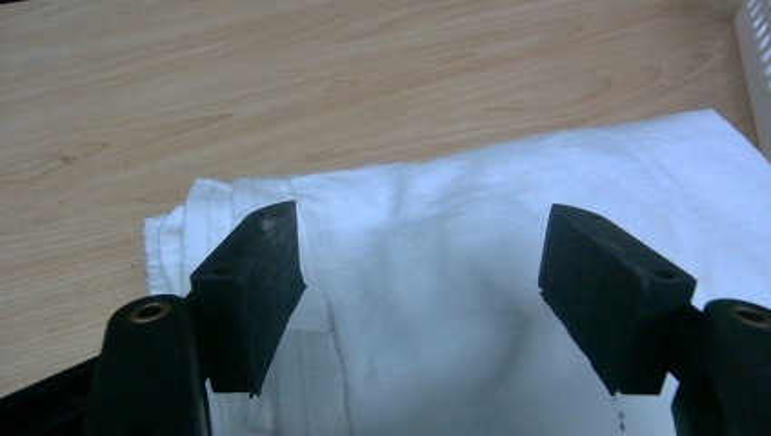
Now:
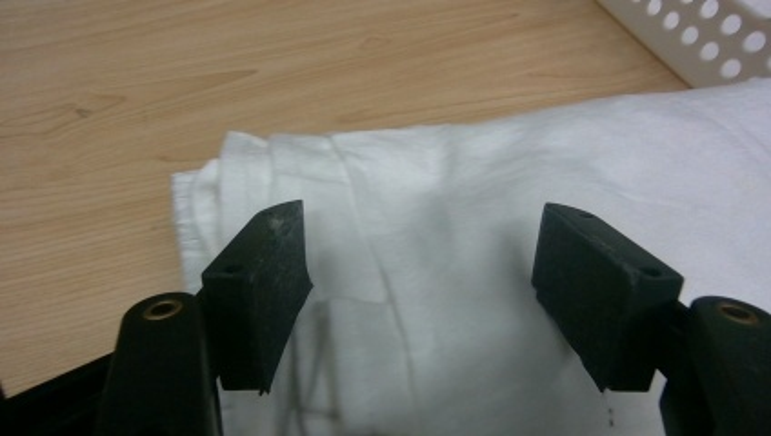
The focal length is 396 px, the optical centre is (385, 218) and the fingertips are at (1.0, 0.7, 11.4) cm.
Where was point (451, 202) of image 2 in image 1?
[394, 237]
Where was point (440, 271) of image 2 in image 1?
[380, 300]
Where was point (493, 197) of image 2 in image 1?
[430, 231]
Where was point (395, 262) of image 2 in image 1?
[340, 294]
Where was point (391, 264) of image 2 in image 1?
[336, 296]
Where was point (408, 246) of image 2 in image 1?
[351, 279]
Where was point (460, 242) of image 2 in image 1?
[396, 273]
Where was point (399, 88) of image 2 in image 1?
[363, 126]
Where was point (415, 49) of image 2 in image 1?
[379, 89]
